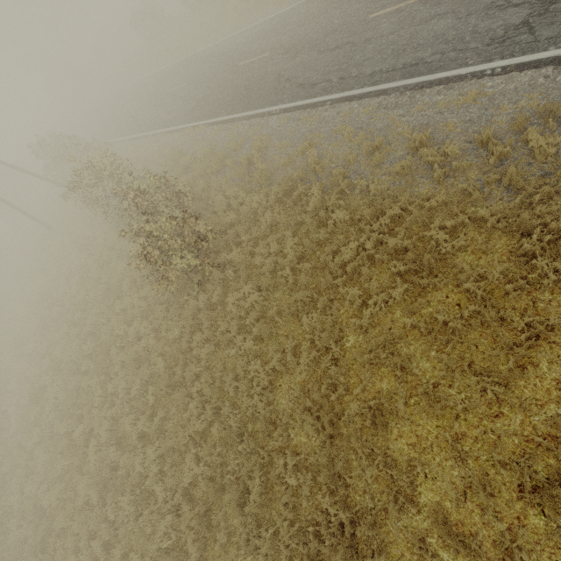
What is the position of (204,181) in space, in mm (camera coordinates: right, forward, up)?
(-3345, 12375, 4351)

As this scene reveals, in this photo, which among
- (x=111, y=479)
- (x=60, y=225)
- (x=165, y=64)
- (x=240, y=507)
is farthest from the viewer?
(x=165, y=64)

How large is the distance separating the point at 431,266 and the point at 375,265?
132 centimetres

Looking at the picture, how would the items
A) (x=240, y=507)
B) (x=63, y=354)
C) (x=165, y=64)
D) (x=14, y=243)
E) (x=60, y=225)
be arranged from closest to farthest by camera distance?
(x=240, y=507) < (x=63, y=354) < (x=60, y=225) < (x=165, y=64) < (x=14, y=243)

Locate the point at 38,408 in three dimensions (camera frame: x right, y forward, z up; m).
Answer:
(-10.42, 12.05, -5.48)

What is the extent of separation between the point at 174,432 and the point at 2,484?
32.4 ft

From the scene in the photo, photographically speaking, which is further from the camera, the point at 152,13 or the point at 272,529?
the point at 152,13

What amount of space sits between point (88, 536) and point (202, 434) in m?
4.87

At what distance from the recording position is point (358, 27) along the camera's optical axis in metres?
10.6

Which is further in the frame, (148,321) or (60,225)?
(60,225)

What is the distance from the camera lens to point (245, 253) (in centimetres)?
922

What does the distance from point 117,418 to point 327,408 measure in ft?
24.6

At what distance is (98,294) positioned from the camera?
44.4ft

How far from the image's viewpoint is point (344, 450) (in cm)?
551

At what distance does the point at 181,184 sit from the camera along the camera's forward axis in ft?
37.6

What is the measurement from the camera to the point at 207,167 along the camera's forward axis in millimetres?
12789

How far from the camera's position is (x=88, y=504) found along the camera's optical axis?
8836 millimetres

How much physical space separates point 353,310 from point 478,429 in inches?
126

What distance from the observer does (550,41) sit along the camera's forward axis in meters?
6.52

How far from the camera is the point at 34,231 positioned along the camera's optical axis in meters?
24.5

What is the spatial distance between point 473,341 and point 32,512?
1451 centimetres

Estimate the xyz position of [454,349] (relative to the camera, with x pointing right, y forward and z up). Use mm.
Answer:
(3417, 5508, -1351)

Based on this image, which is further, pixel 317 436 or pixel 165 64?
pixel 165 64
